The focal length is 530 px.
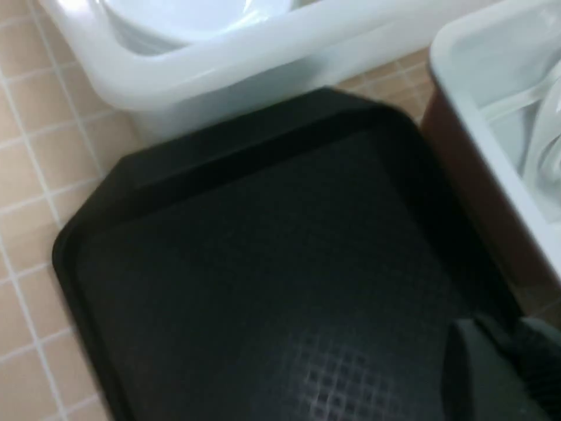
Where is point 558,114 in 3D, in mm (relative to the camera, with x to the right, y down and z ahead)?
(247, -85, 464)

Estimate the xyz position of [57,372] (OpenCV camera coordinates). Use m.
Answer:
(-0.145, 0.105, 0.351)

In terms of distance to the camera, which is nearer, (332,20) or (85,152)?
(332,20)

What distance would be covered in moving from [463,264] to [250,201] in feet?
0.591

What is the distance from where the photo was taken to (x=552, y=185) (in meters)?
0.451

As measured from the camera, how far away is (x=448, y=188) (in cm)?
43.4

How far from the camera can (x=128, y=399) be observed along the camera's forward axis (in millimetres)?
351

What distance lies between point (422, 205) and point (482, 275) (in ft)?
0.243

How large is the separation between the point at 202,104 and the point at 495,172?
0.665 feet

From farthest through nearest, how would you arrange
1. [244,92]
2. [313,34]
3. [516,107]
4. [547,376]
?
1. [516,107]
2. [244,92]
3. [313,34]
4. [547,376]

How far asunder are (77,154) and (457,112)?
275mm

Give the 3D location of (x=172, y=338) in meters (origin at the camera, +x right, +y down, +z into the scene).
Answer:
(-0.074, 0.088, 0.368)

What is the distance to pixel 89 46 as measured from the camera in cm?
26.8

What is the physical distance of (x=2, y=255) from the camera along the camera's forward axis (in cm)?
36.9

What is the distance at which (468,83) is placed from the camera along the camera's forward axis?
435mm

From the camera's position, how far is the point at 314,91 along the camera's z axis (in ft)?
1.371

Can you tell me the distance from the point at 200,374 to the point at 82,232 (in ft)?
0.418

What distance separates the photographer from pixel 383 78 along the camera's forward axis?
469 mm

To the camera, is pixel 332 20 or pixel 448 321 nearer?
pixel 332 20

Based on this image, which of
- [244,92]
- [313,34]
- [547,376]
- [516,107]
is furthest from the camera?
[516,107]

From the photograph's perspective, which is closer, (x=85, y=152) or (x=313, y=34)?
(x=313, y=34)

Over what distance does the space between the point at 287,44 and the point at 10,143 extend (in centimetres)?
22.6

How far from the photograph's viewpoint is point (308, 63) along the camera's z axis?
0.379 metres
